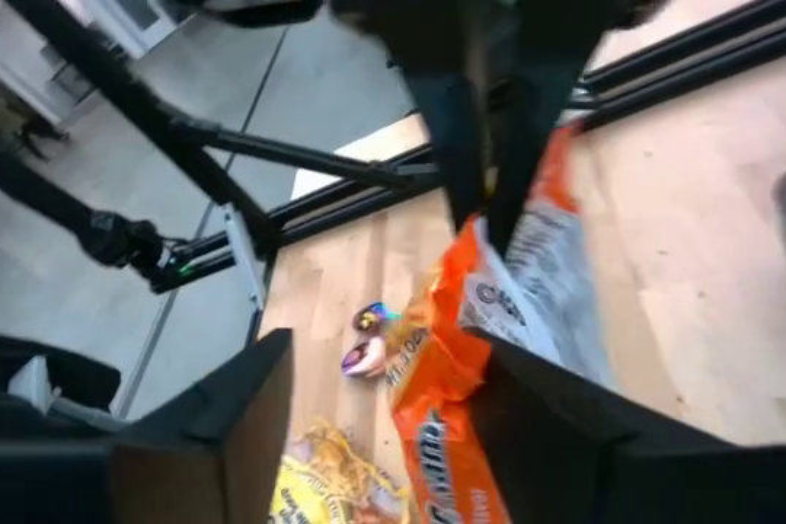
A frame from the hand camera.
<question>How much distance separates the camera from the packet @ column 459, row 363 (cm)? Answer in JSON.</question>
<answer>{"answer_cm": 9.8}</answer>
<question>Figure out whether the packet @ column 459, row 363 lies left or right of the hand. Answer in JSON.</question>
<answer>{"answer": "right"}</answer>
